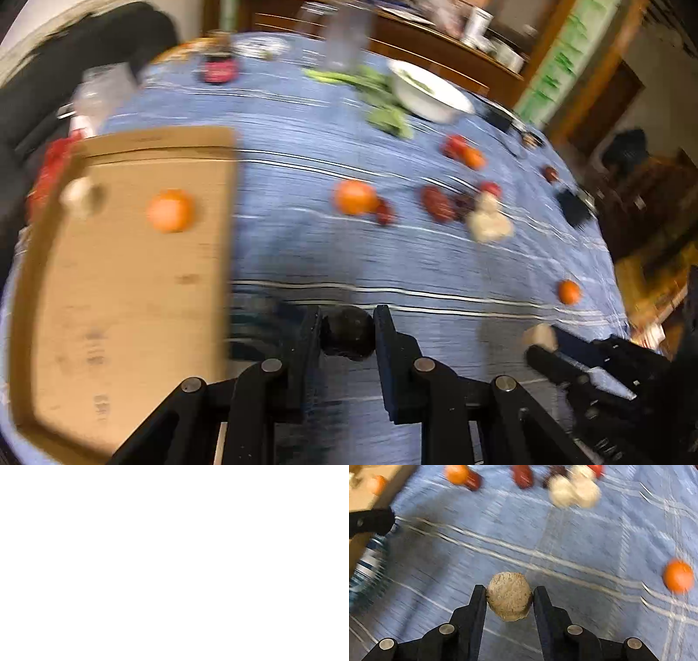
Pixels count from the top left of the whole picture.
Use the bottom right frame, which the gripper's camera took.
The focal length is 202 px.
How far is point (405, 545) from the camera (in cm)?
22.7
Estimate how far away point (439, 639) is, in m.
0.069
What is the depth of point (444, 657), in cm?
6.3
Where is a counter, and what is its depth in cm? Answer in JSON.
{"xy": [577, 542], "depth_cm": 20.0}
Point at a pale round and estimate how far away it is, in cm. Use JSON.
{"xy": [509, 601], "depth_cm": 11.4}
